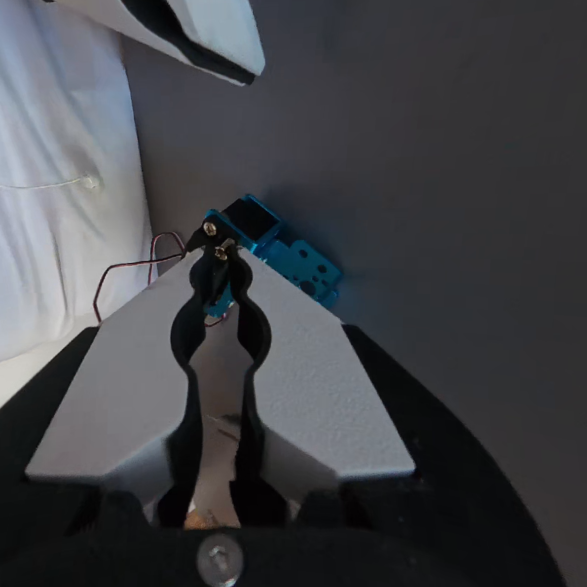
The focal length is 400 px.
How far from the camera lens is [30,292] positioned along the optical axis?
0.26 metres

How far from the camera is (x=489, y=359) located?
13.7 centimetres

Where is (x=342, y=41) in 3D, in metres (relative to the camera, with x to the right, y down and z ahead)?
(0.013, -0.079, 0.126)

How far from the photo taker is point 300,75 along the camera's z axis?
0.14 metres

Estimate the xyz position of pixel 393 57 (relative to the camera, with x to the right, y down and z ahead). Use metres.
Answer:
(0.026, -0.067, 0.118)

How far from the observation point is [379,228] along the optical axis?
147 mm

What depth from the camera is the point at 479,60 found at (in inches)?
4.12

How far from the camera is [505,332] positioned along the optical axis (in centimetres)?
13.0

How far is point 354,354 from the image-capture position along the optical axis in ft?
0.30

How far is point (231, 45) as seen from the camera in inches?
4.58

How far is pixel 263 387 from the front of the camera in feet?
0.26

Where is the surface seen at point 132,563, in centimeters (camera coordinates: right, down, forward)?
(-2.1, 3.4, 4.8)

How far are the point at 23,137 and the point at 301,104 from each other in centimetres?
18.5

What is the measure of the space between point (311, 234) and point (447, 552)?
128 mm
